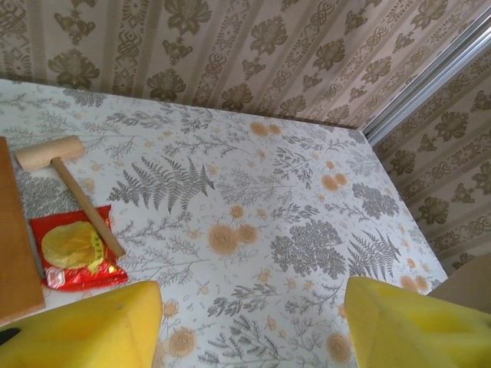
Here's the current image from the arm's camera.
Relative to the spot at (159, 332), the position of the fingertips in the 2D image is higher.
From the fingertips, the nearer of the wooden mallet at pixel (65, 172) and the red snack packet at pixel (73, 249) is the red snack packet.
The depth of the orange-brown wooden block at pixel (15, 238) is 30.2 cm.
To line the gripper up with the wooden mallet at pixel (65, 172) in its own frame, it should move 22.5 cm left and 7.3 cm down.
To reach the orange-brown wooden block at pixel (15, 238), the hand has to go left.
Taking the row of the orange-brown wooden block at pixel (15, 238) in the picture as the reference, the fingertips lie below it.
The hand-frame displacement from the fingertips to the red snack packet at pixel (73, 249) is 18.7 cm left, 12.7 cm down and 18.2 cm forward.
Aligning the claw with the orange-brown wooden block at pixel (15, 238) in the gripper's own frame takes 24.0 cm left and 10.9 cm down.
